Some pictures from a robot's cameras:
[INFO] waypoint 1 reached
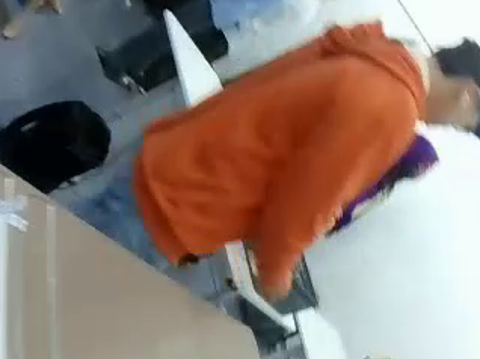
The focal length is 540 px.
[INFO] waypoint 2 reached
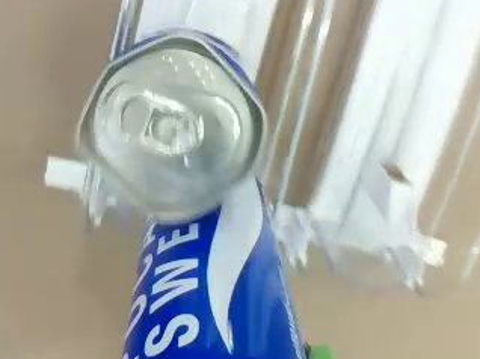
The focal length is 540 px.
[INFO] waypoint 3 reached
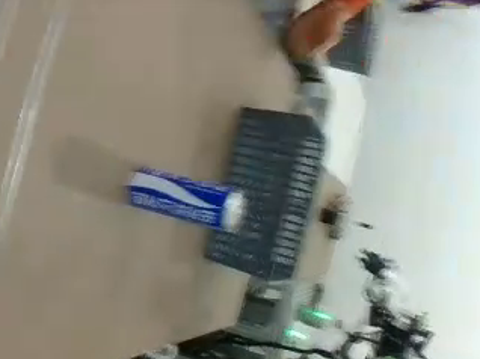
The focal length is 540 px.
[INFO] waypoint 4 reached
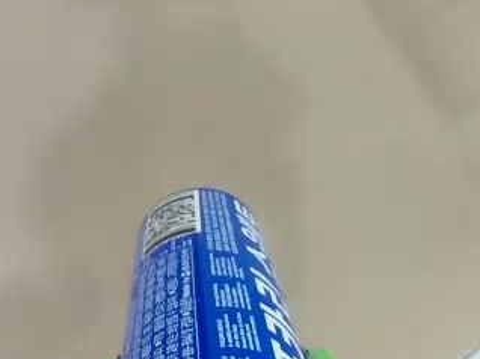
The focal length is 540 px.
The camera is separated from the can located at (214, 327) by 4.7 in.
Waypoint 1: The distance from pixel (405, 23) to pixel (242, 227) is 169.5 in.
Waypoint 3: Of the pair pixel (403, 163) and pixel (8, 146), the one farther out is pixel (403, 163).
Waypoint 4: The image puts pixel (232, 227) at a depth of 6.7 in.
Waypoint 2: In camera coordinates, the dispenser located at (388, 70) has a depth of 11.2 in.
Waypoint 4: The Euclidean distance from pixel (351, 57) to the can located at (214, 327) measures 8.7 in.
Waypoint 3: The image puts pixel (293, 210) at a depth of 36.1 in.
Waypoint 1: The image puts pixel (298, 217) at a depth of 40.1 in.
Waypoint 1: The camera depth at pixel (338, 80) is 38.8 in.
